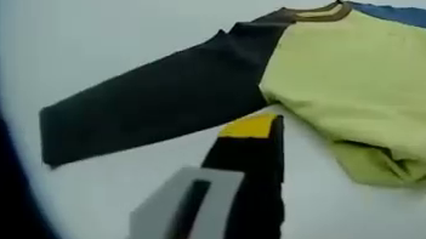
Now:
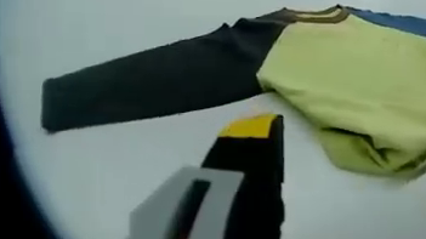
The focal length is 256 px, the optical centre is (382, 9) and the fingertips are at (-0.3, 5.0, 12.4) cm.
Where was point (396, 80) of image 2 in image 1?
[405, 80]
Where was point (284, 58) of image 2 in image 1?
[286, 65]
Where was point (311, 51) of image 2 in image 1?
[313, 54]
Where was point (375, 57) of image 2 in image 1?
[381, 56]
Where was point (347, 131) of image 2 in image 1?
[362, 143]
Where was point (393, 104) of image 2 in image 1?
[408, 110]
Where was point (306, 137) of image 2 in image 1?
[319, 151]
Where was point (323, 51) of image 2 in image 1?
[327, 53]
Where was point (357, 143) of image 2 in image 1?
[374, 156]
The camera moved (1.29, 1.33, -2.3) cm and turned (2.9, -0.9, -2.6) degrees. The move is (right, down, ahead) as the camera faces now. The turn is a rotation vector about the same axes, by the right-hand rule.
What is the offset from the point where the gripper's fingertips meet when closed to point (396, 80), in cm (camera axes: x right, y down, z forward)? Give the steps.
Same point in image 1: (405, 80)
Lens distortion: small
Without the rotation = (405, 80) rotated by (-2.9, 0.9, 2.6) degrees = (406, 95)
Parallax in y = 95 - 80 = 15 px
Pixels from centre = 95 - 9 = 86 px
Depth = (focal length · move down - pixels from centre · move ahead) / parallax = (256 · 1.33 - 86 · (-2.3)) / 15 = (340.48 - (-197.8)) / 15 = 538.28 / 15 = 35.9 cm
Right of the camera ≈ 1.9 cm
Down from the camera ≈ 10.2 cm
From the fingertips = (right, down, depth) - fingertips = (1.9, 10.2, 35.9) - (-0.3, 5.0, 12.4) = (2.2, 5.2, 23.5) cm
Is that point where the fingertips would close? no
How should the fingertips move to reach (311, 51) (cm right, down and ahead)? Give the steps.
Same point in image 1: (313, 54)
Lens distortion: small
Without the rotation = (313, 54) rotated by (-2.9, 0.9, 2.6) degrees = (314, 64)
Parallax in y = 64 - 51 = 13 px
Pixels from centre = 64 - 9 = 55 px
Depth = (focal length · move down - pixels from centre · move ahead) / parallax = (256 · 1.33 - 55 · (-2.3)) / 13 = (340.48 - (-126.5)) / 13 = 466.98 / 13 = 35.9 cm
Right of the camera ≈ -10.4 cm
Down from the camera ≈ 6.0 cm
From the fingertips = (right, down, depth) - fingertips = (-10.4, 6.0, 35.9) - (-0.3, 5.0, 12.4) = (-10.1, 1.0, 23.5) cm
Is that point where the fingertips would close? no
